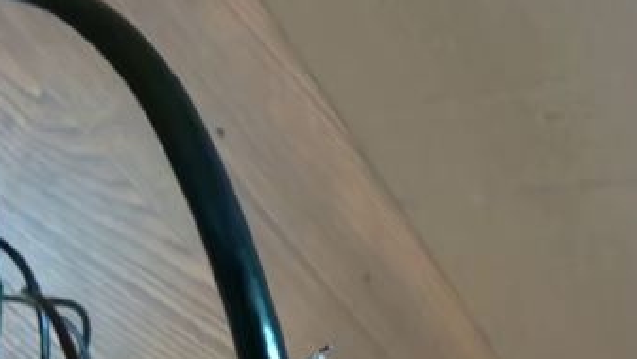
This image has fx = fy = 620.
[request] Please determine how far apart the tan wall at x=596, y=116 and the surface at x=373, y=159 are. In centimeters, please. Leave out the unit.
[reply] 26
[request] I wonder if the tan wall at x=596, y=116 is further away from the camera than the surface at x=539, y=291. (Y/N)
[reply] N
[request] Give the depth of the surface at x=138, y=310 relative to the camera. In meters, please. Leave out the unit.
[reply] 0.51
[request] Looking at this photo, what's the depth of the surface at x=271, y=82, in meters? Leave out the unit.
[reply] 0.65
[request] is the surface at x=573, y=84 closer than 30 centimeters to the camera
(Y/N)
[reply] N
